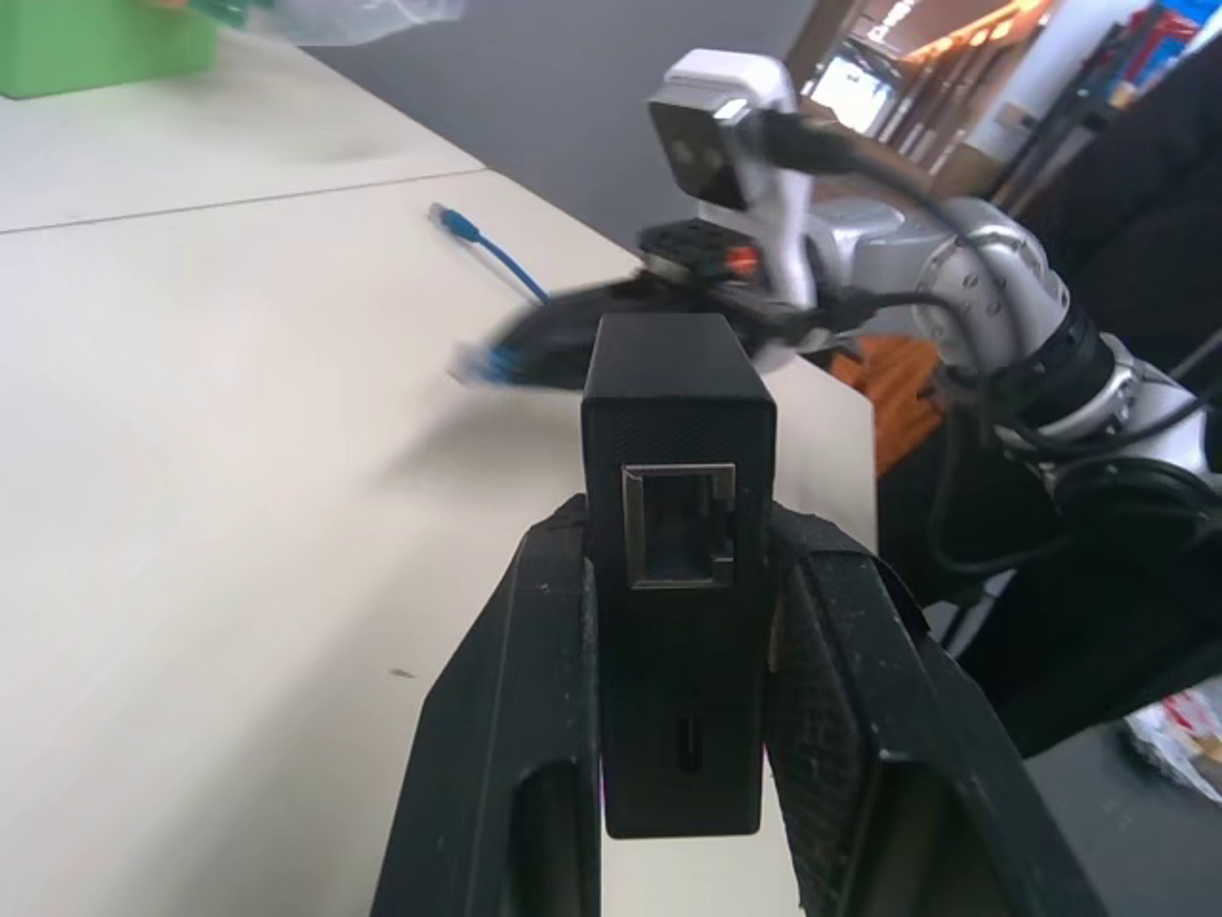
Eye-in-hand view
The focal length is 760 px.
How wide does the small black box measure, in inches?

0.7 inches

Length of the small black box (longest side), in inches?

2.8 inches

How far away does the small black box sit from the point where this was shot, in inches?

3.2 inches

